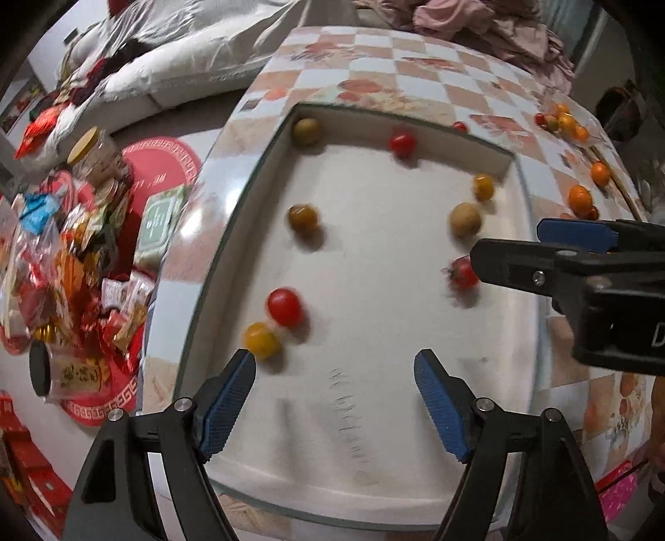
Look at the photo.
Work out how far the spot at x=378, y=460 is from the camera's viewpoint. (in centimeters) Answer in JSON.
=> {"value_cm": 12.9}
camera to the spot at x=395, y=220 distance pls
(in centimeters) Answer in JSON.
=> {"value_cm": 18.0}
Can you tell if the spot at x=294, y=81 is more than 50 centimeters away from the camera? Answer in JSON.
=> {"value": false}
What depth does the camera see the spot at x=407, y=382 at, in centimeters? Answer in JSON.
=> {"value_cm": 14.4}
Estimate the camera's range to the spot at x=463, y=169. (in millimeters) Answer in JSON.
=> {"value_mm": 199}
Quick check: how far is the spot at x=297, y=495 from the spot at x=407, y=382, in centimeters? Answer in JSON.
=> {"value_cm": 9.9}
